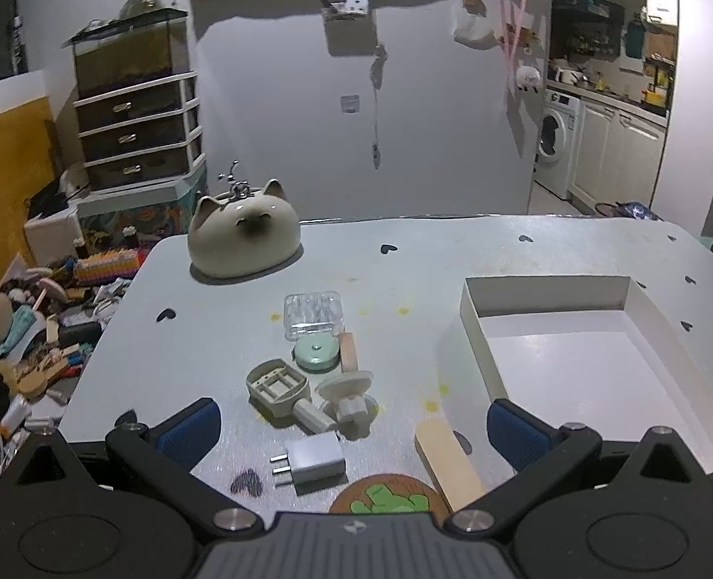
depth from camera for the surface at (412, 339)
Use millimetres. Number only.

462

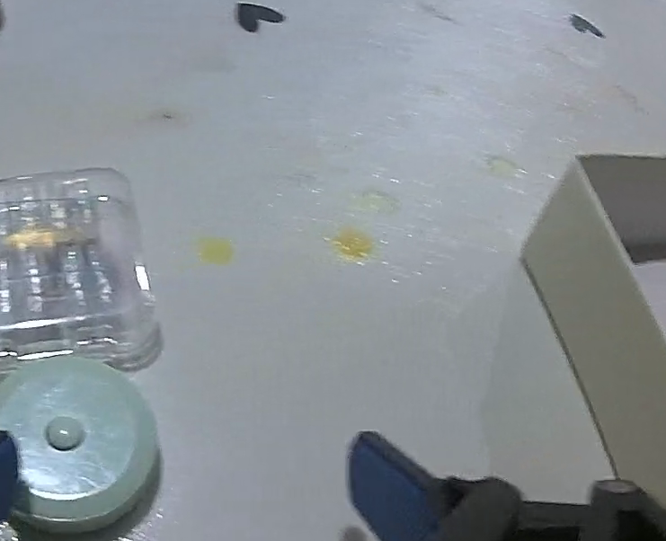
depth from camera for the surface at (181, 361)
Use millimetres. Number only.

199

